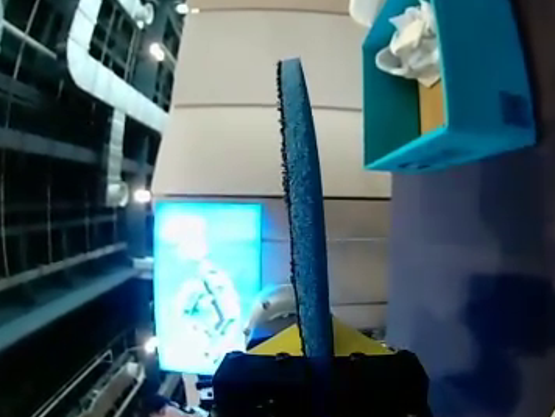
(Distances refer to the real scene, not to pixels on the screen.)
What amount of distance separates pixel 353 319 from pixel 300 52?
1.951 m

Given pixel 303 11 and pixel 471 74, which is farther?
pixel 303 11

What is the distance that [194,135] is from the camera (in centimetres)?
210.1

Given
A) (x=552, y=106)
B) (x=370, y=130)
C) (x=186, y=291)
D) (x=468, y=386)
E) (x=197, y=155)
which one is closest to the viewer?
(x=552, y=106)

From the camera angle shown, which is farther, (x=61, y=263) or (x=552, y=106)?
(x=61, y=263)

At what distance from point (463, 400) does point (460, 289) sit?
8.26 inches

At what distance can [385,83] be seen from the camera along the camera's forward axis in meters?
0.671

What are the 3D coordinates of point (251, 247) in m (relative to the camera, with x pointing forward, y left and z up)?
(1.846, 0.147, -0.219)

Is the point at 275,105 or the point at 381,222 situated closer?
the point at 381,222

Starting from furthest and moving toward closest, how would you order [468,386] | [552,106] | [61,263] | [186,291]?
[61,263] > [186,291] > [468,386] > [552,106]

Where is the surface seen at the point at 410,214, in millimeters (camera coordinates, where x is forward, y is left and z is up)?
(747, -320, -16)

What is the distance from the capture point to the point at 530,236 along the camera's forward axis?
0.325 metres

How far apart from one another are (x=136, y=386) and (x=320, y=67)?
20.515ft

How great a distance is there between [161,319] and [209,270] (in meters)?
0.443

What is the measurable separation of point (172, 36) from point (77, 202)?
348.2 cm

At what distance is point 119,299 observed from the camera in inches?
212.15

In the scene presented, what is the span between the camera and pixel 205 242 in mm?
1839

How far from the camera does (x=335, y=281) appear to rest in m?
2.106

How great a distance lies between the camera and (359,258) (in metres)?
2.046

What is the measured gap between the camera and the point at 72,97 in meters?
4.134

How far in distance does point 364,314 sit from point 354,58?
6.094ft

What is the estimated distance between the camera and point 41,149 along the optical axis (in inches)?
145.23

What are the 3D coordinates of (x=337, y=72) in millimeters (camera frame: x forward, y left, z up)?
(2182, -411, 973)
